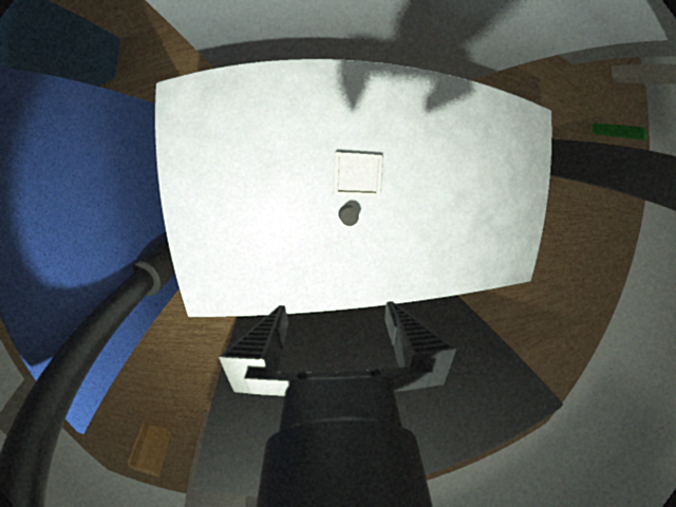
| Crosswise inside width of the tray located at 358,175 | 71 millimetres |
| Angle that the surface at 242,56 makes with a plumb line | 0° |
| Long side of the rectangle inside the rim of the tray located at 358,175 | 80 millimetres |
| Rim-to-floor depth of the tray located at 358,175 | 11 millimetres |
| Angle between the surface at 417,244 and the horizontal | 0° |
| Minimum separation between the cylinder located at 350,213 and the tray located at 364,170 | 21 millimetres |
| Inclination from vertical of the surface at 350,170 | 90° |
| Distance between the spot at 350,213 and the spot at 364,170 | 93 millimetres |
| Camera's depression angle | 68° |
